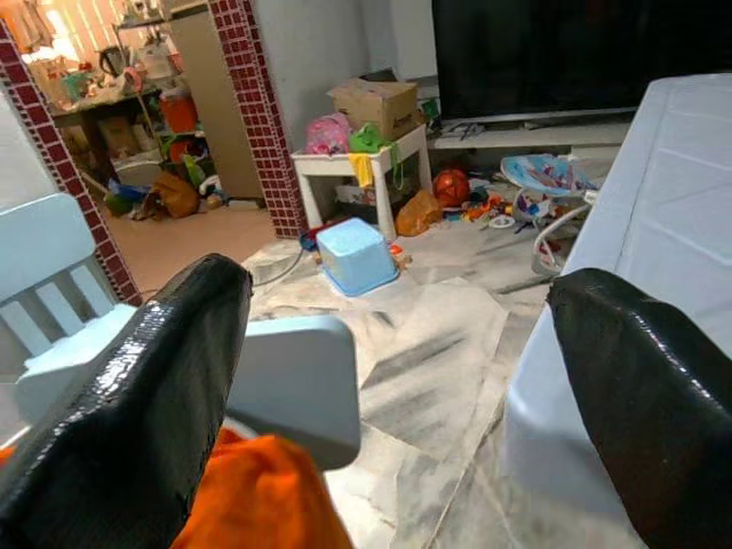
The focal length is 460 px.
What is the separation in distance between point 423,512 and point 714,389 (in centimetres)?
102.6

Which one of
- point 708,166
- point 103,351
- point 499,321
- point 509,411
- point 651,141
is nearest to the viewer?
point 103,351

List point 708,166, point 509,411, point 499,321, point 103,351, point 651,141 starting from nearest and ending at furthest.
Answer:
point 103,351 → point 509,411 → point 708,166 → point 651,141 → point 499,321

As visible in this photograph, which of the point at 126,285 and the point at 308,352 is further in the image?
the point at 126,285

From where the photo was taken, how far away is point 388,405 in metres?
1.23

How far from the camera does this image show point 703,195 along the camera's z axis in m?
0.35

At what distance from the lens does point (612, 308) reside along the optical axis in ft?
0.26

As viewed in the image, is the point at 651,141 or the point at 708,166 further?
the point at 651,141

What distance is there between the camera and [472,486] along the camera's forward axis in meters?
0.99

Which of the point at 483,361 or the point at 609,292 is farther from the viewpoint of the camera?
the point at 483,361

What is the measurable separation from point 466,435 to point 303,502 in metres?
0.87

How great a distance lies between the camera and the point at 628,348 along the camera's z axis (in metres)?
0.07

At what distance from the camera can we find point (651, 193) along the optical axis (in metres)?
0.36

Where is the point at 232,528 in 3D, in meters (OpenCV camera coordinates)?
(-0.078, 0.153, 0.276)

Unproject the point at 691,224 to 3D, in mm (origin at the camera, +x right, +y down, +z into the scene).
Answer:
(216, -30, 309)

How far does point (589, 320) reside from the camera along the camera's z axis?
8.6 cm

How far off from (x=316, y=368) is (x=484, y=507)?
66.4cm

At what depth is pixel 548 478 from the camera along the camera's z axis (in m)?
0.20

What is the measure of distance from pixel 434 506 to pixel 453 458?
0.400 feet

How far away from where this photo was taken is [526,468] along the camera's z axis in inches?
7.89

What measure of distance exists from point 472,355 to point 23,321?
1.21 meters

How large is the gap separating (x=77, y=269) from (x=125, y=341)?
147.6 cm

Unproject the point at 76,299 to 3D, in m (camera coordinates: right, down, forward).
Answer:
(-0.827, 0.084, 1.340)
